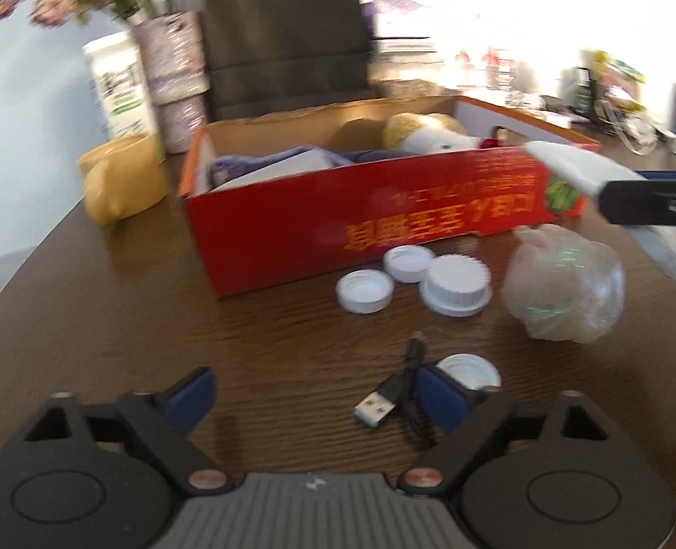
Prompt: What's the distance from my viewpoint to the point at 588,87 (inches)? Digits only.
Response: 24.8

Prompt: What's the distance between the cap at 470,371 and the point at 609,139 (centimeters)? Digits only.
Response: 70.2

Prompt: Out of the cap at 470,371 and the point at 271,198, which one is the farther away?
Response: point at 271,198

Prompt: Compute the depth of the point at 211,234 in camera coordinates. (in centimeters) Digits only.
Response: 19.5

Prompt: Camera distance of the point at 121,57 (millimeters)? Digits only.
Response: 408

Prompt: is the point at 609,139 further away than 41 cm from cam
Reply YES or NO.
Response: YES

